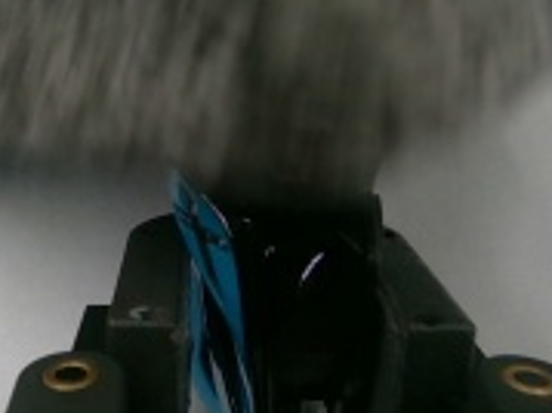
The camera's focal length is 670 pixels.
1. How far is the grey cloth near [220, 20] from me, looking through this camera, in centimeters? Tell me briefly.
I'd say 5.1 cm.
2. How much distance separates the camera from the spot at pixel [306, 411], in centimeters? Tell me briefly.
That's 8.1 cm.
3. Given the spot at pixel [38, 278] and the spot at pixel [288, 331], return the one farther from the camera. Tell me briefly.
The spot at pixel [38, 278] lies farther out.
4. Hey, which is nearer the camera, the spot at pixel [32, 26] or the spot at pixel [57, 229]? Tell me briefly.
The closer one is the spot at pixel [32, 26].
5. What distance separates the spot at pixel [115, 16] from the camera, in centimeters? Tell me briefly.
Somewhere near 5.6 cm.
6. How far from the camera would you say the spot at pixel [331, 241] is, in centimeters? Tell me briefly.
The camera is 7.8 cm from the spot at pixel [331, 241].
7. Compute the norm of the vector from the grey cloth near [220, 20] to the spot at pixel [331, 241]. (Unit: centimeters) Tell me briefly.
That's roughly 3.4 cm.
